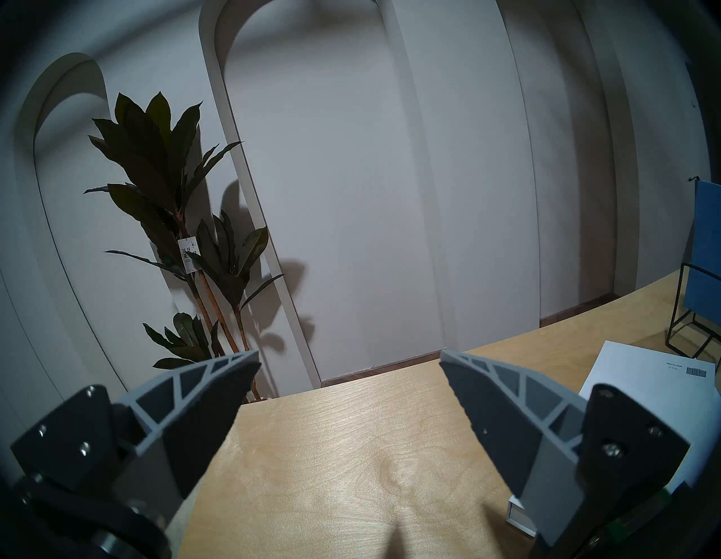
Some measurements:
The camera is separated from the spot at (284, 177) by 128.9 centimetres.
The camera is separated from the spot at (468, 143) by 111.7 centimetres.
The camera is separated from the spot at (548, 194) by 140.6 centimetres.
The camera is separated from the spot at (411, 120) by 118.2 centimetres.
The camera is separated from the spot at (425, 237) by 142.0 centimetres.
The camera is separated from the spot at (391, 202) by 135.3 centimetres.
